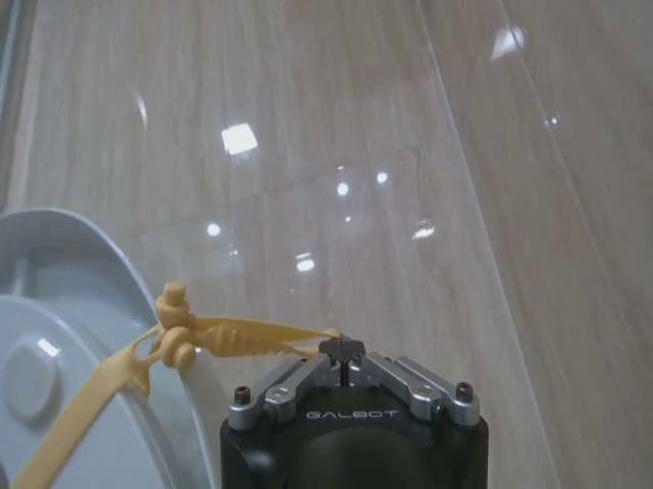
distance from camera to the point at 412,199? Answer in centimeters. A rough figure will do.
It's about 68 centimeters away.
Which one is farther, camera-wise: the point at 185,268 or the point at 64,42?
The point at 64,42 is farther.
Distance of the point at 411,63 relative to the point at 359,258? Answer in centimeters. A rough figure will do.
It comes to 38 centimeters.
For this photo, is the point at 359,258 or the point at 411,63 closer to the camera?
The point at 359,258 is closer to the camera.
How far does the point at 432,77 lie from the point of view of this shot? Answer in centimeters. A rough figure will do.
The camera is 74 centimeters from the point at 432,77.
